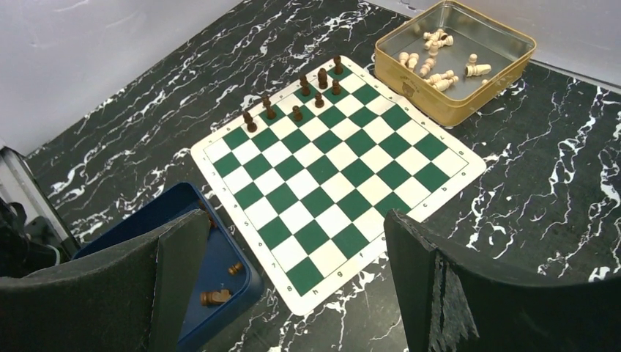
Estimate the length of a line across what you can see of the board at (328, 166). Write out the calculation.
Real span ≈ 33.2 cm
Edge pixels: (243, 235), (408, 102)
Span in pixels = sqrt((408 - 243)^2 + (235 - 102)^2) = 212 px
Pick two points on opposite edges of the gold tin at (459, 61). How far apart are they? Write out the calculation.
Real span ≈ 19.6 cm
Edge pixels: (406, 22), (500, 92)
Span in pixels = sqrt((500 - 406)^2 + (92 - 22)^2) = 117 px
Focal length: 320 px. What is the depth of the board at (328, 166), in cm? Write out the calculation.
Depth = focal length * real span / span in pixels = 320 * 33.2 / 212 = 50.1 cm
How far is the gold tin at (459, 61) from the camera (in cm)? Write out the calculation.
Depth = focal length * real span / span in pixels = 320 * 19.6 / 117 = 53.6 cm
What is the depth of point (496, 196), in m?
0.421
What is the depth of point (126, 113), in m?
0.612
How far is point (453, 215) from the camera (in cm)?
41.6
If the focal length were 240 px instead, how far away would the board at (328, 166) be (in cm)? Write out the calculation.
Depth = focal length * real span / span in pixels = 240 * 33.2 / 212 = 37.6 cm
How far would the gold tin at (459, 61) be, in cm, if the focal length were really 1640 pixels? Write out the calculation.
Depth = focal length * real span / span in pixels = 1640 * 19.6 / 117 = 274.7 cm
